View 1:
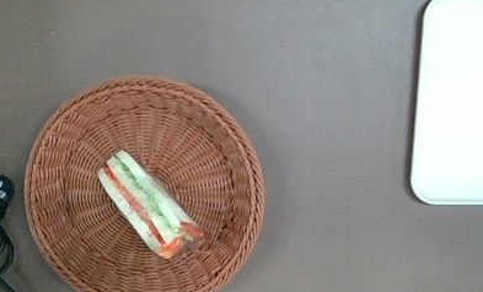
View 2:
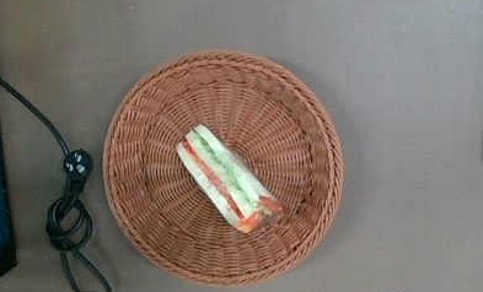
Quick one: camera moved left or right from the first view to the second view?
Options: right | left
left
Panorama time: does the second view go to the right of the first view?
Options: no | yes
no
